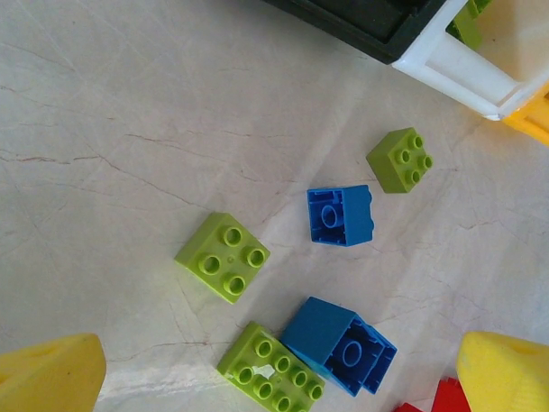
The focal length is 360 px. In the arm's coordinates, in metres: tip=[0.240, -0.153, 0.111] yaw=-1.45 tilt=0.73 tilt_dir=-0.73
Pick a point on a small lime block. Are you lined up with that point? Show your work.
Small lime block: at (401, 160)
Spot straight below the gripper: (171, 291)
Error right in the image: about 0.134 m
Error up in the image: about 0.069 m
Image right, in the arm's axes = (cos(yaw), sin(yaw)) = (cos(-1.45), sin(-1.45)) = (0.121, -0.993)
Image up, in the arm's axes = (-sin(yaw), cos(yaw)) = (0.993, 0.121)
Move = error right * image right + error up * image up = 0.134 * (0.121, -0.993) + 0.069 * (0.993, 0.121) = (0.085, -0.125) m
New position = tip + move = (0.240, -0.153) + (0.085, -0.125) = (0.325, -0.278) m
Length of the move = sqrt(0.085^2 + (-0.125)^2) = 0.151 m
Lined up (within 0.02 m)? 0.151 >= 0.02, so no
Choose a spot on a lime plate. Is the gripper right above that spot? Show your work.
Lime plate: at (272, 374)
Spot straight below the gripper: (171, 291)
Error right in the image: about 0.050 m
Error up in the image: about -0.049 m
Image right, in the arm's axes = (cos(yaw), sin(yaw)) = (cos(-1.45), sin(-1.45)) = (0.121, -0.993)
Image up, in the arm's axes = (-sin(yaw), cos(yaw)) = (0.993, 0.121)
Move = error right * image right + error up * image up = 0.050 * (0.121, -0.993) + (-0.049) * (0.993, 0.121) = (-0.043, -0.056) m
New position = tip + move = (0.240, -0.153) + (-0.043, -0.056) = (0.197, -0.209) m
Length of the move = sqrt((-0.043)^2 + (-0.056)^2) = 0.071 m
Lined up (within 0.02 m)? 0.071 >= 0.02, so no
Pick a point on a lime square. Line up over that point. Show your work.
Lime square: at (223, 257)
Spot straight below the gripper: (171, 291)
Error right in the image: about 0.018 m
Error up in the image: about 0.017 m
Image right, in the arm's axes = (cos(yaw), sin(yaw)) = (cos(-1.45), sin(-1.45)) = (0.121, -0.993)
Image up, in the arm's axes = (-sin(yaw), cos(yaw)) = (0.993, 0.121)
Move = error right * image right + error up * image up = 0.018 * (0.121, -0.993) + 0.017 * (0.993, 0.121) = (0.019, -0.016) m
New position = tip + move = (0.240, -0.153) + (0.019, -0.016) = (0.259, -0.169) m
Length of the move = sqrt(0.019^2 + (-0.016)^2) = 0.025 m
Lined up already (within 0.02 m)? 0.025 >= 0.02, so no
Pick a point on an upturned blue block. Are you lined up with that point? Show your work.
Upturned blue block: at (341, 347)
Spot straight below the gripper: (171, 291)
Error right in the image: about 0.074 m
Error up in the image: about -0.031 m
Image right, in the arm's axes = (cos(yaw), sin(yaw)) = (cos(-1.45), sin(-1.45)) = (0.121, -0.993)
Image up, in the arm's axes = (-sin(yaw), cos(yaw)) = (0.993, 0.121)
Move = error right * image right + error up * image up = 0.074 * (0.121, -0.993) + (-0.031) * (0.993, 0.121) = (-0.022, -0.077) m
New position = tip + move = (0.240, -0.153) + (-0.022, -0.077) = (0.218, -0.230) m
Length of the move = sqrt((-0.022)^2 + (-0.077)^2) = 0.080 m
Lined up (within 0.02 m)? 0.080 >= 0.02, so no
